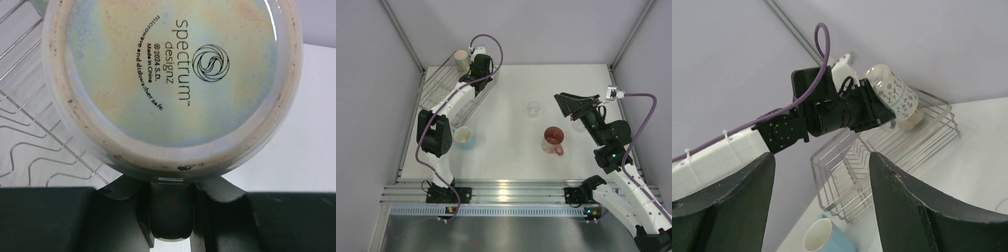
[INFO] range the dotted mug located at (896, 96) to the point at (709, 84): 23.2 inches
[INFO] the point at (945, 5) → the point at (854, 94) length: 12.3 inches
[INFO] range to the dotted mug located at (896, 96): 21.6 inches
